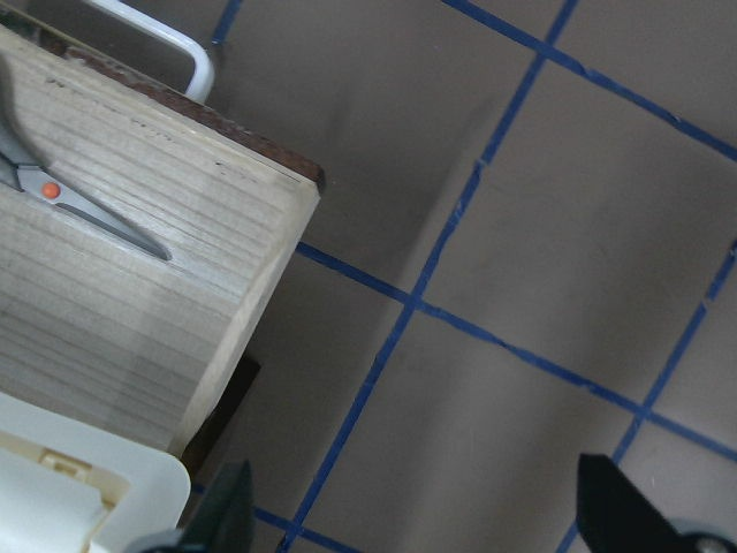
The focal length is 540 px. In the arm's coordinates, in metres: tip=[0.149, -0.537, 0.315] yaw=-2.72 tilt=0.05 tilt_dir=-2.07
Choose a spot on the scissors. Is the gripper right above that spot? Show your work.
Scissors: pixel (21, 172)
Going straight down, the gripper lands at: (370, 315)
Error right in the image: about -0.217 m
Error up in the image: about 0.114 m
Image right, in the arm's axes = (cos(yaw), sin(yaw)) = (cos(-2.72), sin(-2.72)) = (-0.912, -0.409)
Image up, in the arm's axes = (-sin(yaw), cos(yaw)) = (0.409, -0.912)
Move = error right * image right + error up * image up = -0.217 * (-0.912, -0.409) + 0.114 * (0.409, -0.912) = (0.245, -0.015) m
Target = tip + move = (0.149, -0.537) + (0.245, -0.015) = (0.394, -0.552) m
Distance to move = sqrt(0.245^2 + (-0.015)^2) = 0.245 m
Lined up (within 0.02 m)? 0.245 >= 0.02, so no
